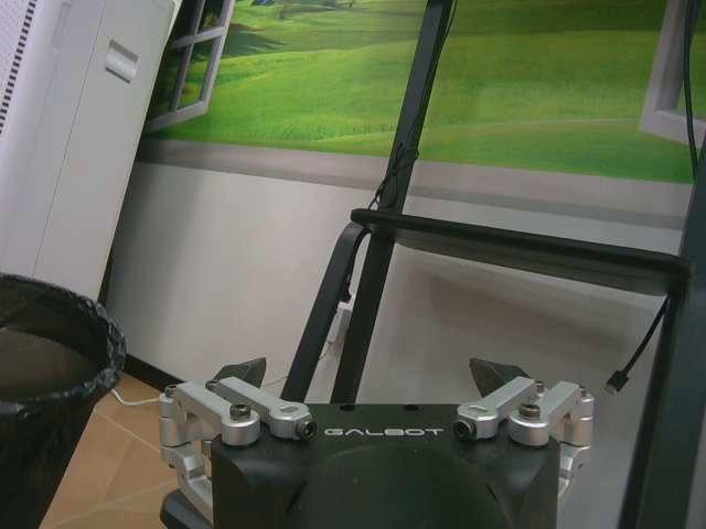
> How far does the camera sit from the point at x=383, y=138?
41.8 inches
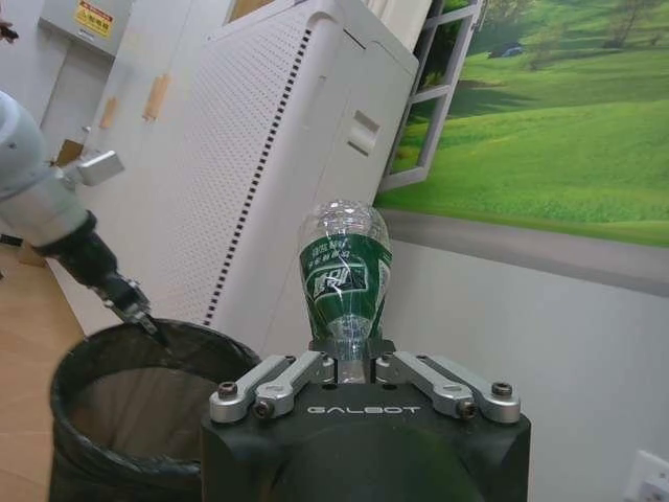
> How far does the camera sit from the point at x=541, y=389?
31.5 inches
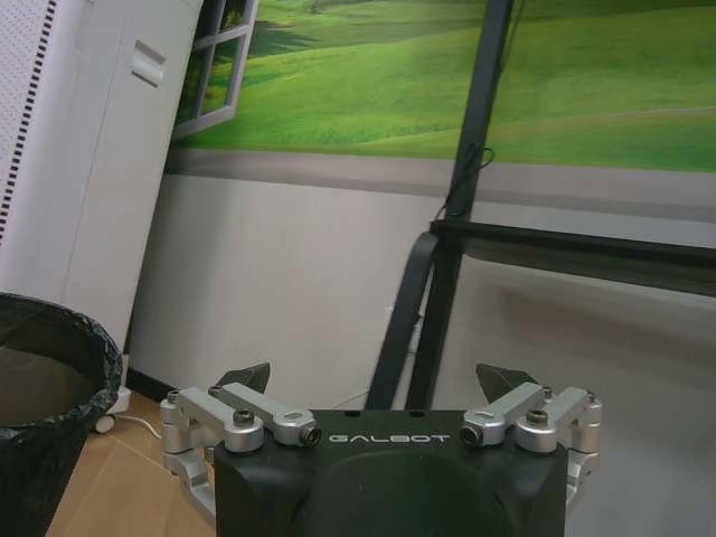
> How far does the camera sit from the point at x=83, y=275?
35.4 inches
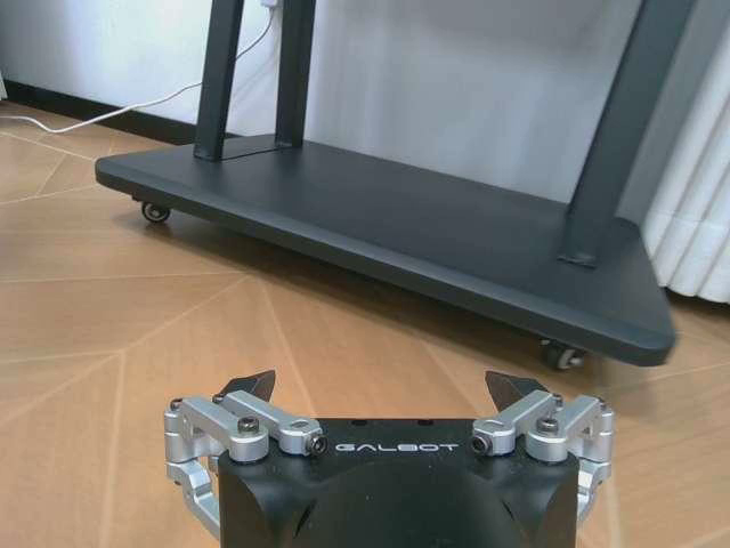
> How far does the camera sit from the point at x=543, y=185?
31.3 inches
